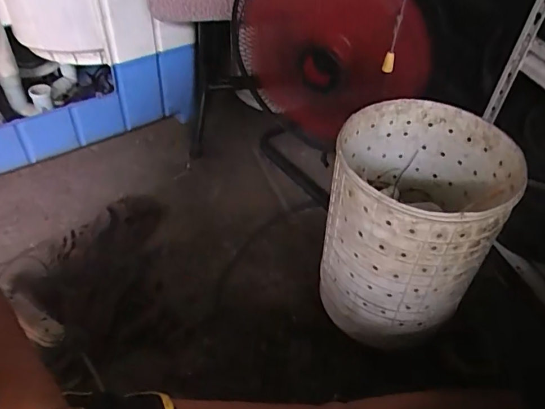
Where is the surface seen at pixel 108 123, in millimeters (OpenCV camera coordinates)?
(-405, -201, 1102)

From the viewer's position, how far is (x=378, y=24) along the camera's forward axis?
31.06 inches

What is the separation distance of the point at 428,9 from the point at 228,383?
0.735 meters

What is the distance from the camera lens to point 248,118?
4.047 ft

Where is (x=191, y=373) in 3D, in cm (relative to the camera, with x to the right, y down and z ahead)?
(-13.9, 29.0, 76.3)

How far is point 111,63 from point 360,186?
2.237 feet

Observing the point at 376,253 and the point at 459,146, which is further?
the point at 459,146

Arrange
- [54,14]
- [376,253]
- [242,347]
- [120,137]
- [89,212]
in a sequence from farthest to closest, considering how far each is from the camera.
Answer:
1. [120,137]
2. [89,212]
3. [54,14]
4. [242,347]
5. [376,253]

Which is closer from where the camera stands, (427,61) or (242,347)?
(242,347)

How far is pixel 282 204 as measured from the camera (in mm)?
1094

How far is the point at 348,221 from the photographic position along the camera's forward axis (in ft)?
2.105

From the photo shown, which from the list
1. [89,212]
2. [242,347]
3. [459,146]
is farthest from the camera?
[89,212]

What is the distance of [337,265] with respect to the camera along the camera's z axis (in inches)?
28.24

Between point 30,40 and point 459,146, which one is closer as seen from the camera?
point 459,146

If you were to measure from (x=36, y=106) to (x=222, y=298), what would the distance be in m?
0.616

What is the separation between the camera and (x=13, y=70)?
990 mm

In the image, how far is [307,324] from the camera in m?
0.835

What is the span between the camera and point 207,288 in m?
0.908

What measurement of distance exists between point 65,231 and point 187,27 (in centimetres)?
51.7

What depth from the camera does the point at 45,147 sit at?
1049mm

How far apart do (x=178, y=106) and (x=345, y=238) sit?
68.0 cm

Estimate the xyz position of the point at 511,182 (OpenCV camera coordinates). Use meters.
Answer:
(0.336, -0.031, 0.626)

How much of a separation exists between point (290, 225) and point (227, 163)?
0.263 metres
